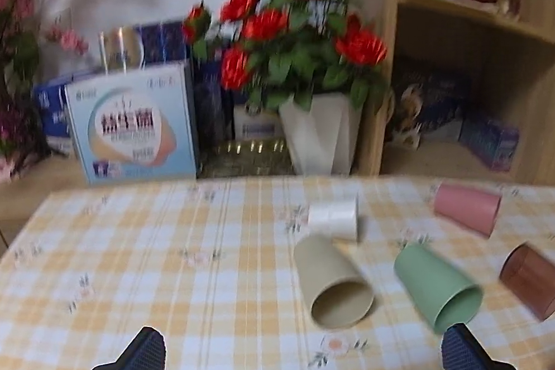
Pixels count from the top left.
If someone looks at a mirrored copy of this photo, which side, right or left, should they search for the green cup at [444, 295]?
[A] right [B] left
B
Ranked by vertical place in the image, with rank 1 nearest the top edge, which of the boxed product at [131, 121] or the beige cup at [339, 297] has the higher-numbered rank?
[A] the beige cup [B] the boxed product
A
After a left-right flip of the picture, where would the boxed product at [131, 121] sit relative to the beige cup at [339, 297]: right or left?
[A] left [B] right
B
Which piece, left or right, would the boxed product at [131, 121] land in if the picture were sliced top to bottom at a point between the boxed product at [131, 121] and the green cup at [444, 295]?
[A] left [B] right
A
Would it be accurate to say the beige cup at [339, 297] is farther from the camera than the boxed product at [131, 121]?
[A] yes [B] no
B
